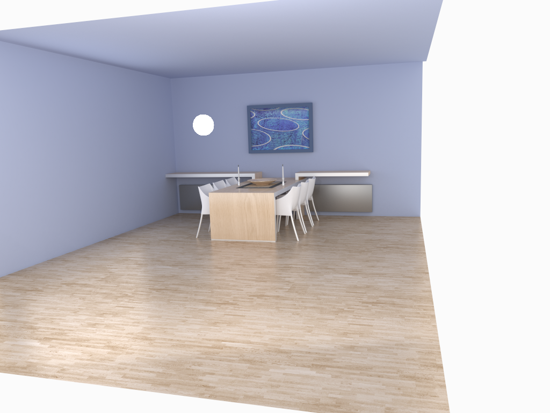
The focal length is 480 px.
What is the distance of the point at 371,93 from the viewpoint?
27.8 feet

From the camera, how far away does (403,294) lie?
4508mm

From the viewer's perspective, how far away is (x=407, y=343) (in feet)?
11.4

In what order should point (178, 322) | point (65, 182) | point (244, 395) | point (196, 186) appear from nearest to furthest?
1. point (244, 395)
2. point (178, 322)
3. point (65, 182)
4. point (196, 186)

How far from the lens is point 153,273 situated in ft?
17.9

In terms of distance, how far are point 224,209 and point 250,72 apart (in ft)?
10.4

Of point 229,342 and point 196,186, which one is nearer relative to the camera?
point 229,342

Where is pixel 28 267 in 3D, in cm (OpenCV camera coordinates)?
(-306, 76, 591)

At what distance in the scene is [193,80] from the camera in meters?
9.31

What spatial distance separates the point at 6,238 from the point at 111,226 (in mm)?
2072

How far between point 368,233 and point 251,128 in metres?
3.21

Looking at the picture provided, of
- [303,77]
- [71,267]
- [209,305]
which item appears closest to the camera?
[209,305]

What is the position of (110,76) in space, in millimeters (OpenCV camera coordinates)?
(-2597, -2061, 7537)

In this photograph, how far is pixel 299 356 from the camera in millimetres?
3321

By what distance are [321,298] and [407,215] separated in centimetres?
464

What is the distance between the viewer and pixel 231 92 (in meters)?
9.15

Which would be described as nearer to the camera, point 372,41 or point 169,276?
point 169,276

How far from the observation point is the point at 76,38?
18.1 feet

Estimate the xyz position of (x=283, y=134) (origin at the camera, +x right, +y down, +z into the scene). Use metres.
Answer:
(0.17, -1.34, 8.93)

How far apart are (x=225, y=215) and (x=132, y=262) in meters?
1.58

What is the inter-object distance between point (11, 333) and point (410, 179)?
6.67 m

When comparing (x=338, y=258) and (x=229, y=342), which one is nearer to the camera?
(x=229, y=342)

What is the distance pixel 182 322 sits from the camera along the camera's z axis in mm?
3995
